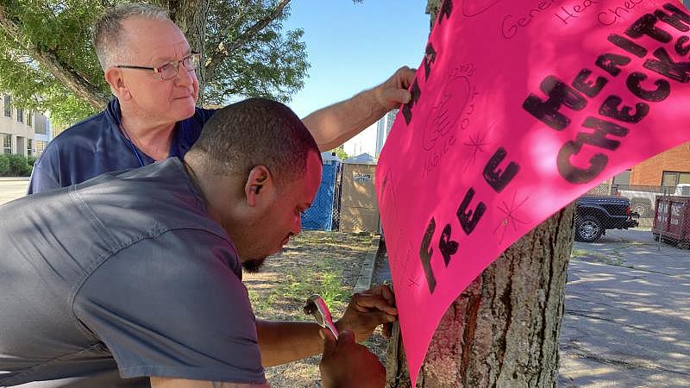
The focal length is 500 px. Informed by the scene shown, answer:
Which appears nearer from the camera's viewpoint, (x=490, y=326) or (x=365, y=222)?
(x=490, y=326)

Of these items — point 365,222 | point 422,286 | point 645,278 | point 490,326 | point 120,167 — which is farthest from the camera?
point 365,222

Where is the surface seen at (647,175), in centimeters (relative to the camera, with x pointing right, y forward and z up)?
(1597, 2656, 98)

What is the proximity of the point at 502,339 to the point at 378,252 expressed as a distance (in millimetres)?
8876

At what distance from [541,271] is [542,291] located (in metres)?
0.06

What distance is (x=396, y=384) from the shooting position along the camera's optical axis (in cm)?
166

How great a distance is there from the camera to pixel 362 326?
5.80 ft

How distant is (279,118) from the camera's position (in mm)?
1213

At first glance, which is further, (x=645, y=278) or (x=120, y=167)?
(x=645, y=278)

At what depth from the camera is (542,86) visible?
3.14ft

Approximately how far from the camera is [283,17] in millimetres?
13414

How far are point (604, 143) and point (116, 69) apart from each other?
1918 millimetres

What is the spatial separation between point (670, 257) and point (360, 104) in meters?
13.1

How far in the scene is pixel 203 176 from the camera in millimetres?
1179

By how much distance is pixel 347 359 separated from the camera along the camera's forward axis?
1.40 metres

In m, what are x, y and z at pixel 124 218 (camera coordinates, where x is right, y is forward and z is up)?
(-0.43, 0.97, -0.05)

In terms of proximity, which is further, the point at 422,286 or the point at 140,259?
the point at 422,286

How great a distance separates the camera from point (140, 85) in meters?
2.06

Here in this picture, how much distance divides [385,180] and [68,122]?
15.4m

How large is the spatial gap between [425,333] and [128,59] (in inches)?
66.2

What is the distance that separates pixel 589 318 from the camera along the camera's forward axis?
642 centimetres

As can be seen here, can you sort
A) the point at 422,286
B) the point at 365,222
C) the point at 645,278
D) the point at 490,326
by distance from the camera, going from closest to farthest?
the point at 422,286 → the point at 490,326 → the point at 645,278 → the point at 365,222

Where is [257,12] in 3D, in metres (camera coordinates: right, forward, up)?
(-2.20, 12.63, 4.56)
